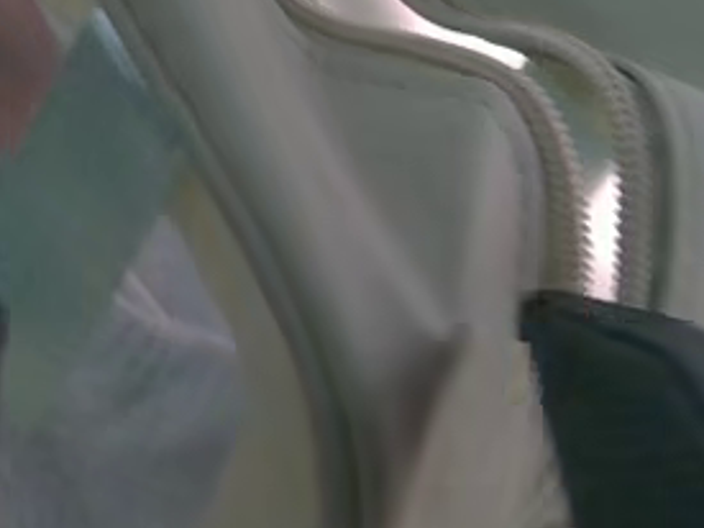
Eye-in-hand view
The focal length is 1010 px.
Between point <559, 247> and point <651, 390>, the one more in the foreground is point <651, 390>.
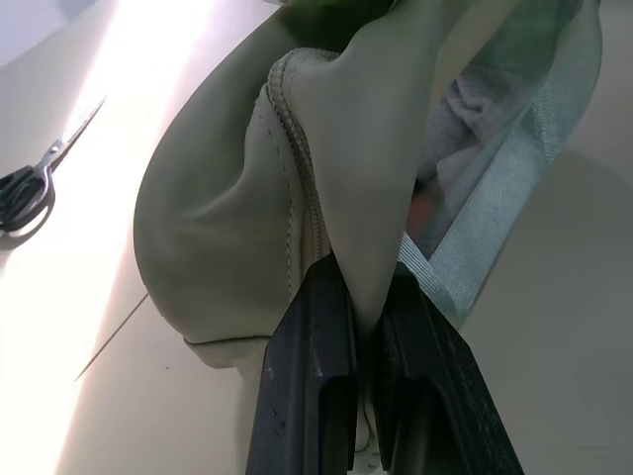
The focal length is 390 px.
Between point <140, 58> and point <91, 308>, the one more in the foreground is point <91, 308>.
